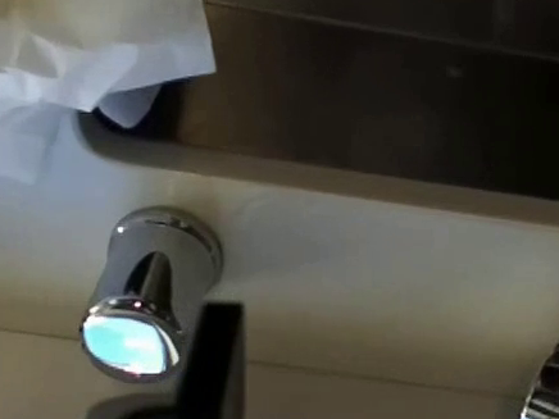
Looking through the camera, pixel [281, 349] is about 42 cm away.
The distance of pixel [262, 68] from pixel [462, 174] is about 11 cm.
From pixel [404, 262] to pixel [264, 212] it is 6 cm.
Between pixel [162, 14] and pixel [262, 68], the object deeper in the scene is pixel [262, 68].
